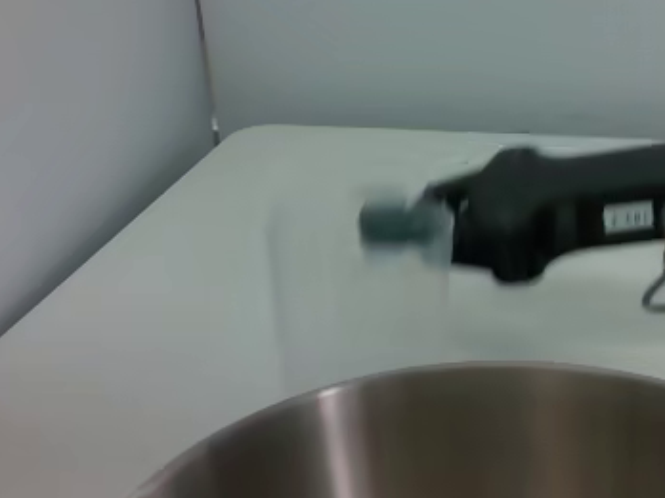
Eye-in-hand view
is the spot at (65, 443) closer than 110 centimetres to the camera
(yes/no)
yes
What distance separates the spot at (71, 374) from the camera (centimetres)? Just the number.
55
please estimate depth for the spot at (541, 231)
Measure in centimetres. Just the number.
48
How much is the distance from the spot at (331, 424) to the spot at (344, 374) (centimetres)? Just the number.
18
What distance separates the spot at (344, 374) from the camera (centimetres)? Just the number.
53
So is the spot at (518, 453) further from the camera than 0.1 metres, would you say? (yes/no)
yes
